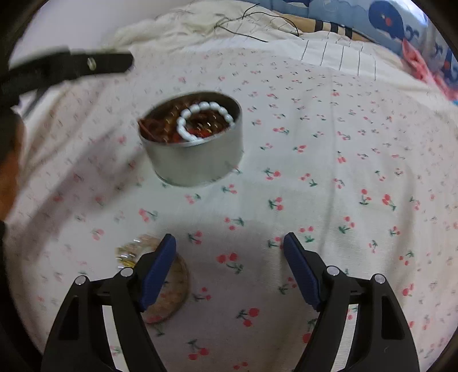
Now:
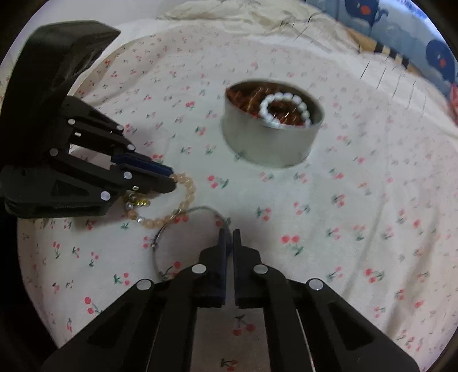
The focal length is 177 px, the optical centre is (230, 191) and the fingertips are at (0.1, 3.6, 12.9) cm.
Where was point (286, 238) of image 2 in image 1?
[223, 258]
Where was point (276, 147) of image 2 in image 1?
[199, 164]
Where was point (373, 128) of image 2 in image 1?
[316, 108]
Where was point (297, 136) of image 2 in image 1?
[218, 146]
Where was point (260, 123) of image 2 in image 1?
[173, 147]
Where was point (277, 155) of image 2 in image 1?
[201, 172]
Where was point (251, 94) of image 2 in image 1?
[167, 115]
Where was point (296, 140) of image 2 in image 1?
[218, 151]
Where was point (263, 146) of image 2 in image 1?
[184, 167]
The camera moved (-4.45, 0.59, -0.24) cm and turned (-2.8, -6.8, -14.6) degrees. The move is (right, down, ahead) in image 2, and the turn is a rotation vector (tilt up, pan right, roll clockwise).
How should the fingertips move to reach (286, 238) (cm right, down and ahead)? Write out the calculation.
In image 1: (223, 258)
Lens distortion: too large to triangulate
Estimated depth: about 12.3 cm
Right of the camera: about 4.2 cm
Down from the camera: about 3.5 cm
From the fingertips = (right, down, depth) - fingertips = (4.2, 3.5, 12.3) - (0.1, 3.6, 12.9) = (4.1, -0.1, -0.6) cm
Between the fingers? maybe
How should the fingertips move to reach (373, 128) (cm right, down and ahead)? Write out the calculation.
In image 1: (316, 108)
Lens distortion: too large to triangulate
Estimated depth: about 18.0 cm
Right of the camera: about 20.9 cm
Down from the camera: about -9.2 cm
From the fingertips = (right, down, depth) - fingertips = (20.9, -9.2, 18.0) - (0.1, 3.6, 12.9) = (20.8, -12.8, 5.1) cm
Between the fingers? no
